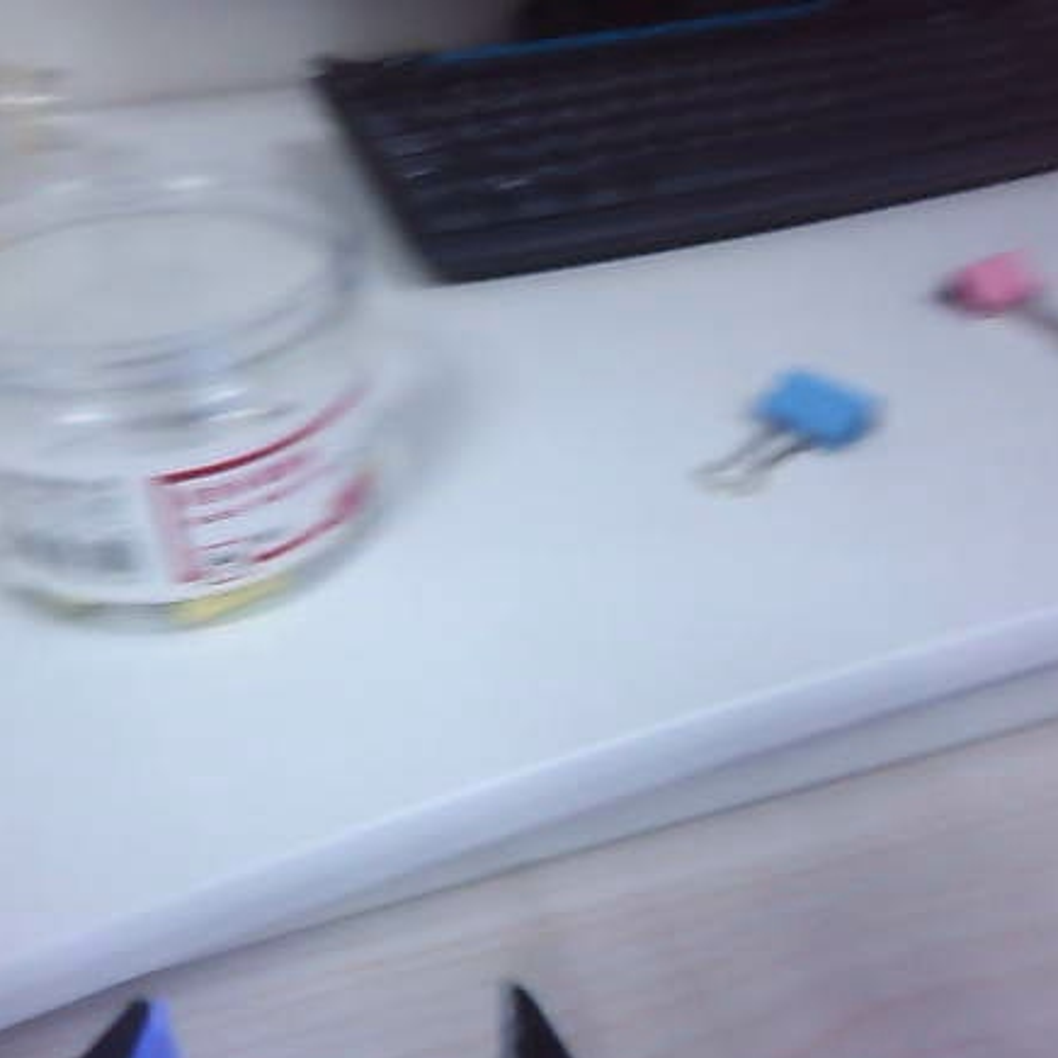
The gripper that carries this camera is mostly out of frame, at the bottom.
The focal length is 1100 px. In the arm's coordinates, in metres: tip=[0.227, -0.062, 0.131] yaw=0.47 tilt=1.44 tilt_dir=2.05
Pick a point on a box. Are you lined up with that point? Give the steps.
Box: at (144, 401)
Where the gripper would land if lowered vertically: below the picture
Error right in the picture ≈ -0.049 m
Error up in the picture ≈ 0.133 m
Picture right, in the arm's axes = (cos(yaw), sin(yaw)) = (cos(0.47), sin(0.47)) = (0.892, 0.453)
Picture up, in the arm's axes = (-sin(yaw), cos(yaw)) = (-0.453, 0.892)
Move = error right × picture right + error up × picture up = -0.049 × (0.892, 0.453) + 0.133 × (-0.453, 0.892) = (-0.104, 0.096) m
Target = tip + move = (0.227, -0.062) + (-0.104, 0.096) = (0.123, 0.034) m
Length of the move = √((-0.104)² + 0.096²) = 0.142 m
Lined up (within 0.02 m)? 0.142 ≥ 0.02, so no
